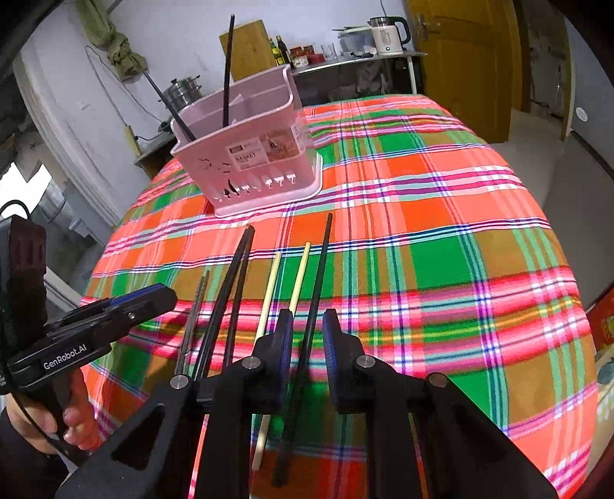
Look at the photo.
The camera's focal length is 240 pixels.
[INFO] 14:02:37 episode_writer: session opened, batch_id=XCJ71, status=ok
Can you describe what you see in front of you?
Several dark and light chopsticks lie on a table with a bright plaid cloth, near a pink basket holding two more dark sticks, with gripper fingers in the foreground and a kettle in the background.
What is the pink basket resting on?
The plaid tablecloth
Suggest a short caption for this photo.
Chopsticks and basket on plaid cloth
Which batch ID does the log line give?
XCJ71
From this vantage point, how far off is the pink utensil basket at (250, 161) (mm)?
Looks like 229 millimeters.
